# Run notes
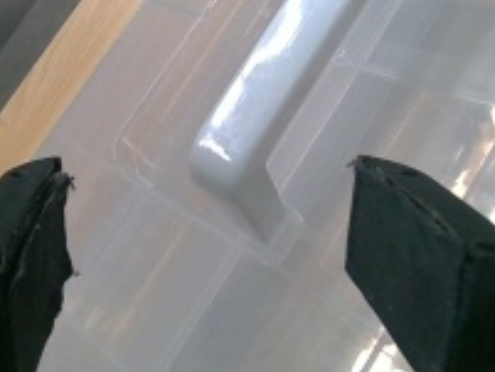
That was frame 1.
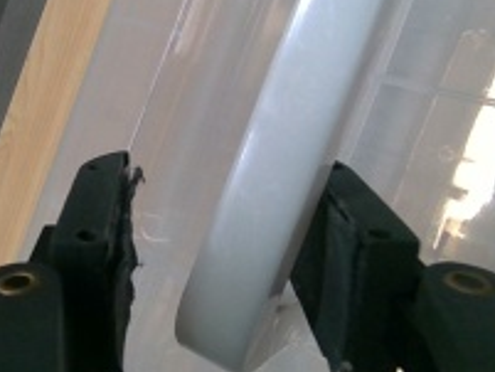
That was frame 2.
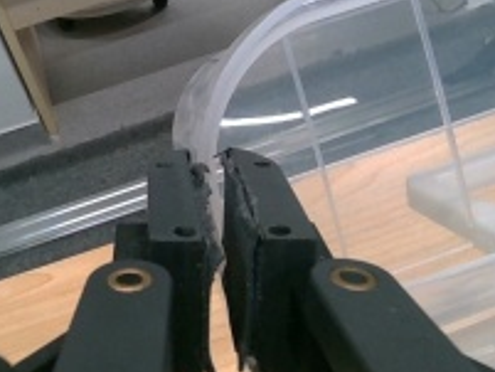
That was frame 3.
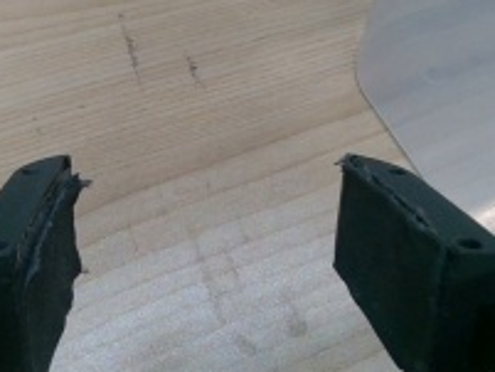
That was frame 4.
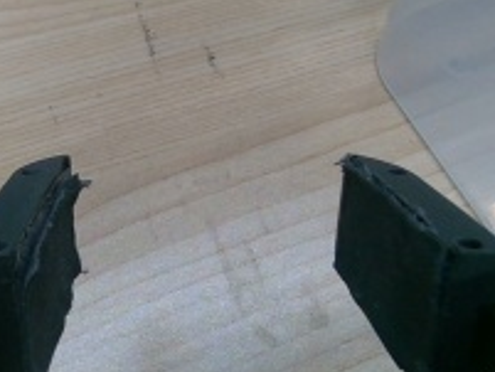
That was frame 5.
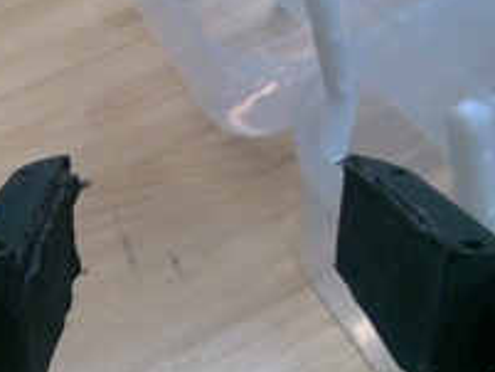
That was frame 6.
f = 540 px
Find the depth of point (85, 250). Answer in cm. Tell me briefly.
27.7 centimeters or so.

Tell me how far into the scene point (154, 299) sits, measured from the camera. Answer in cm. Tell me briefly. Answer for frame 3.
Estimated at 6.8 centimeters.

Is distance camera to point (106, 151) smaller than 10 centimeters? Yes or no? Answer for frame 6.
no

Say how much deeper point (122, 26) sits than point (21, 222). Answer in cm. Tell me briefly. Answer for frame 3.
Depth difference is 55.1 centimeters.

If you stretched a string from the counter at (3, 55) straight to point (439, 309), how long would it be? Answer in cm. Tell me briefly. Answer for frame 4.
19.2 centimeters

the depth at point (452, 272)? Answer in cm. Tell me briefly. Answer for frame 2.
Around 7.5 centimeters.

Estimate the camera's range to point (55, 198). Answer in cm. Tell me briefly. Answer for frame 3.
The depth is 125.4 centimeters.

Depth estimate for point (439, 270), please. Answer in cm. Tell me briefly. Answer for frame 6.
Looks like 7.8 centimeters.

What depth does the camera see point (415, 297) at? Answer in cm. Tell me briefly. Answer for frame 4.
It's 8.4 centimeters away.

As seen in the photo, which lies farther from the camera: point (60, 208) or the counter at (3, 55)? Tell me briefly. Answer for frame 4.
The counter at (3, 55) sits farther back.

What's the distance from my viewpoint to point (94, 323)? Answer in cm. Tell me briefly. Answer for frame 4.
About 16.2 centimeters from the camera.

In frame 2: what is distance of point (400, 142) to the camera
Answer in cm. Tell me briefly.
Close to 29.8 centimeters.

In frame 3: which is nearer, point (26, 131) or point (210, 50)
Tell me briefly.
Point (26, 131) is closer to the camera.

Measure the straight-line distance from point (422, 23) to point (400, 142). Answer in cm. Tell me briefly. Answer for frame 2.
Roughly 6.4 centimeters.

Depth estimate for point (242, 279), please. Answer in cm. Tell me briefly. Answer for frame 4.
17.0 centimeters from the camera.

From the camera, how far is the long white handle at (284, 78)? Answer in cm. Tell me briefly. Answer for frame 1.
10.9 centimeters from the camera.

